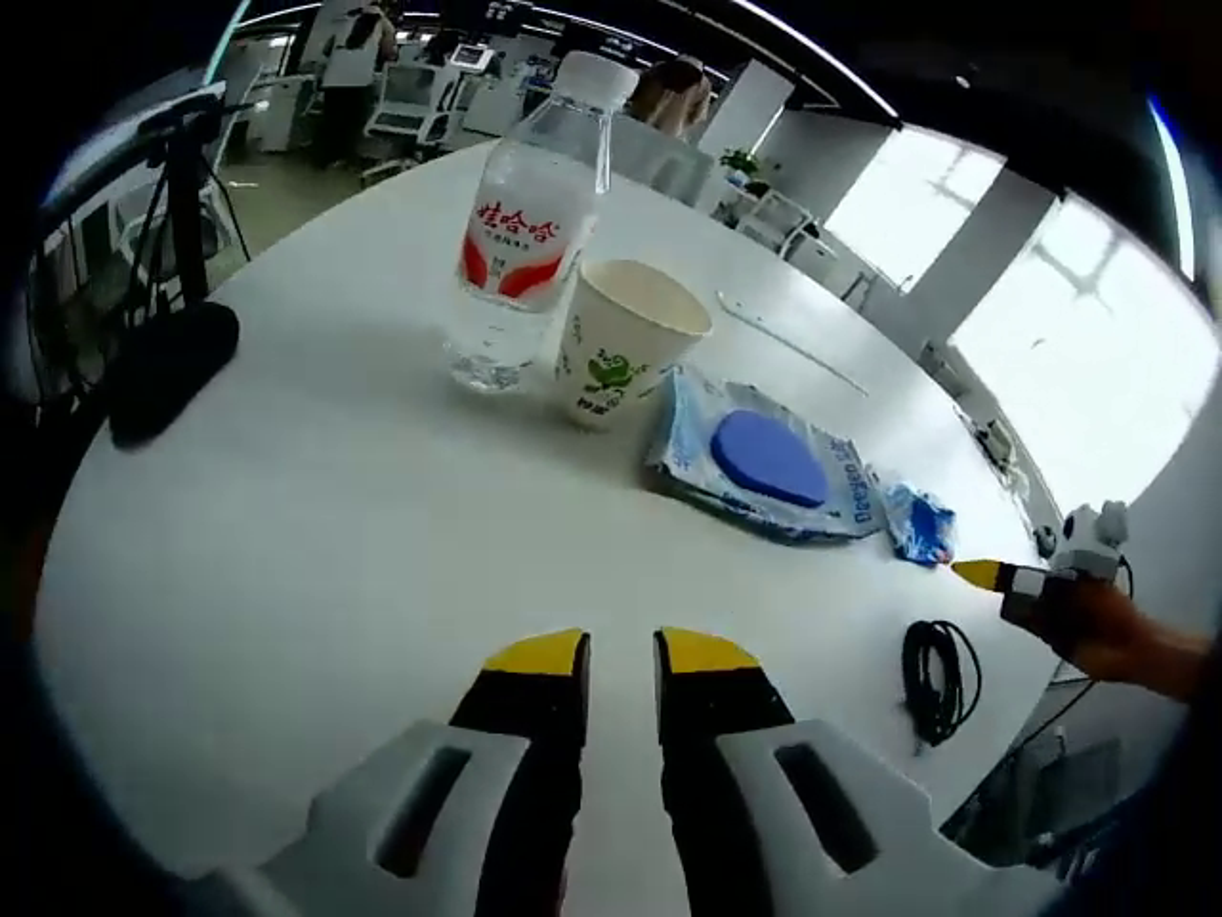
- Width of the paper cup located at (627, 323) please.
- 5.9 centimetres
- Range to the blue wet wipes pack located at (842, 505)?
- 28.4 centimetres
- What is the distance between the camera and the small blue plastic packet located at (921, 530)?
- 33.6 centimetres
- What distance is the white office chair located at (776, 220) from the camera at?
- 270.0 centimetres
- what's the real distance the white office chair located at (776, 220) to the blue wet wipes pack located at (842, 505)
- 327.6 centimetres
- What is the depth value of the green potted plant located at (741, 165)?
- 273.0 centimetres
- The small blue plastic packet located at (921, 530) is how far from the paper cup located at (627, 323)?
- 37.8 centimetres
